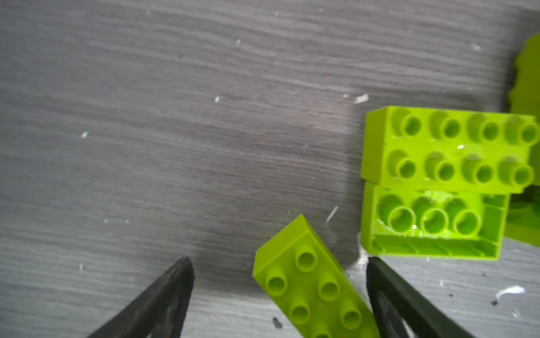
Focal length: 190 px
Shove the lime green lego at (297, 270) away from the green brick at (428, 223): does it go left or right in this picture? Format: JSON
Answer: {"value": "left"}
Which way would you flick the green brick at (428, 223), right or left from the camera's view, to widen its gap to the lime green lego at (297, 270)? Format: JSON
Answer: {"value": "right"}
